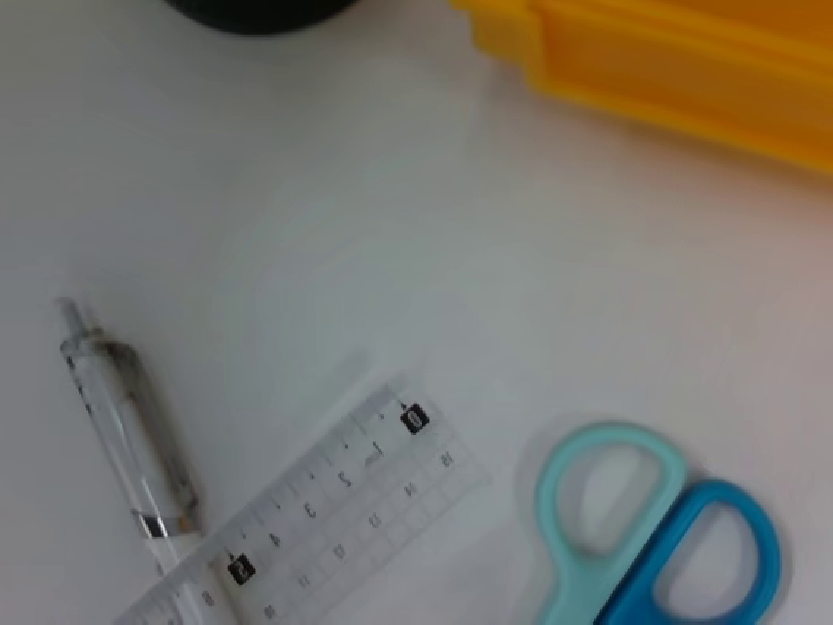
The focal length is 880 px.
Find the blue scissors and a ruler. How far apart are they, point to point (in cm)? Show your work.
Blue scissors: pixel (606, 589), depth ~ 18.5 cm
Ruler: pixel (391, 467), depth ~ 18.6 cm
Offset in the image plane ~ 5.1 cm
Depth offset = 18.6 - 18.5 = 0.1 cm
Straight-line distance = sqrt(offset in the image plane**2 + depth offset**2) = sqrt(5.1**2 + 0.1**2) = 5.1 cm
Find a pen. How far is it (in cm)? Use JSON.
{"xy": [106, 369], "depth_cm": 20.8}
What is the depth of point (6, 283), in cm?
22.4
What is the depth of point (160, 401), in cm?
21.1
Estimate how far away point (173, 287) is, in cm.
21.7
